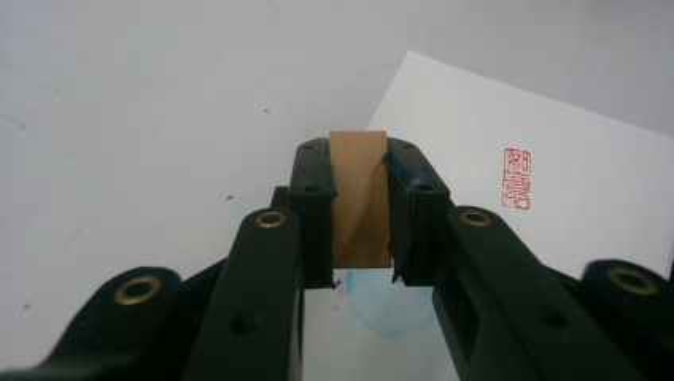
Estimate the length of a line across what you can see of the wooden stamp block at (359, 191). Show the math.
Real size ~ 4.1 cm
Endpoints: (358, 130), (362, 267)
Apparent size = sqrt((362 - 358)**2 + (267 - 130)**2) = 137 px
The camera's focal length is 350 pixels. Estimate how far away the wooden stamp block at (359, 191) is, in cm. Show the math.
Distance from the camera = focal length * real size / apparent size = 350 * 4.1 / 137 = 10.5 cm
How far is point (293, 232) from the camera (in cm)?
7.4
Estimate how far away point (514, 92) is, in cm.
19.0
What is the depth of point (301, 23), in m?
0.222
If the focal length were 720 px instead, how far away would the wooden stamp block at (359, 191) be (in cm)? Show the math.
Distance from the camera = focal length * real size / apparent size = 720 * 4.1 / 137 = 21.5 cm
